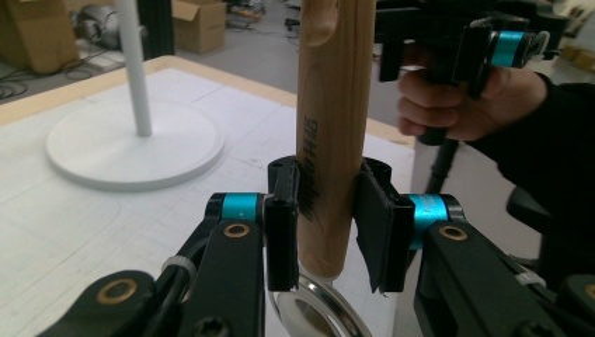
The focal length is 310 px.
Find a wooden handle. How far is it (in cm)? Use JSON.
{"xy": [337, 20], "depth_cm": 7.6}
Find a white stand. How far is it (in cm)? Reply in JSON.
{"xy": [114, 159], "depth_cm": 35.0}
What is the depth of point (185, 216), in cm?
31.6
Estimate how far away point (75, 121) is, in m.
0.395
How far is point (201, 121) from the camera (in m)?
0.452
